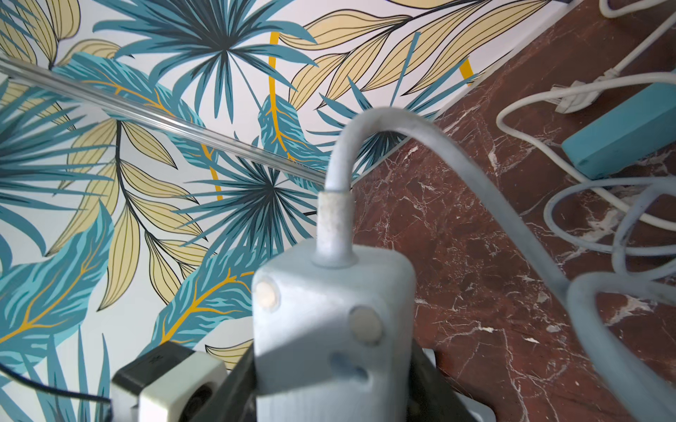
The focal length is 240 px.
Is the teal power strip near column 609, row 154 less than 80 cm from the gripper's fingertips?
yep

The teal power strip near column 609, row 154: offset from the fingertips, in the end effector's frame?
27.9 cm to the right, 2.6 cm up, 17.7 cm forward

